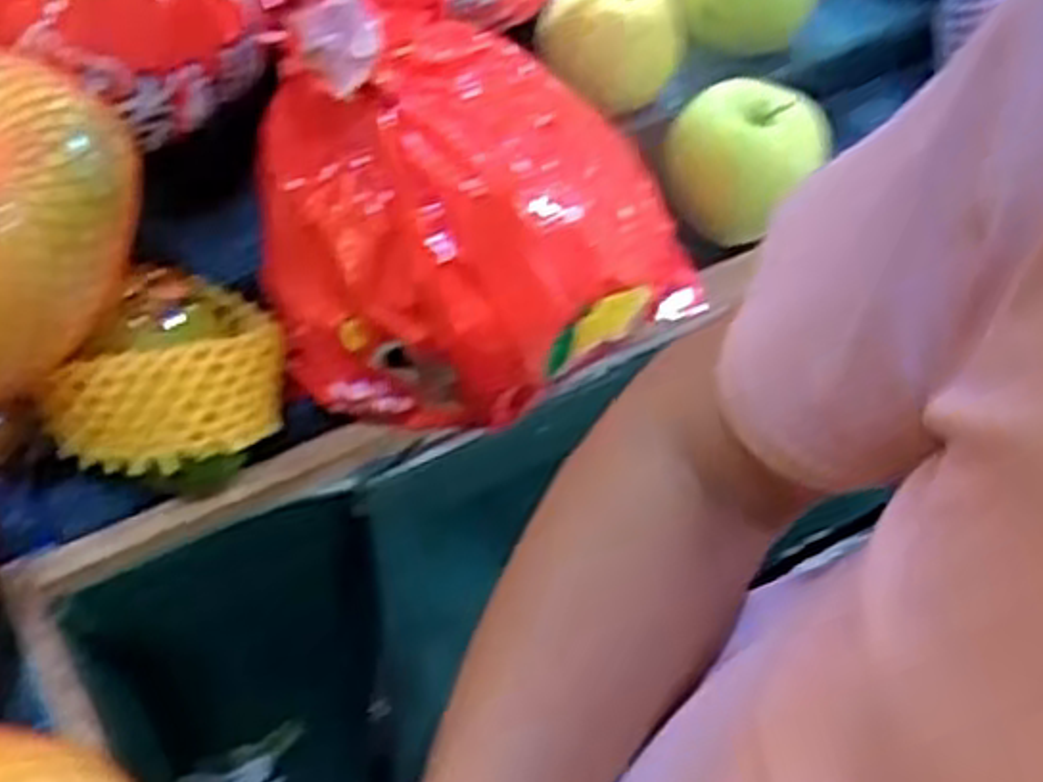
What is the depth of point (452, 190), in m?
0.574
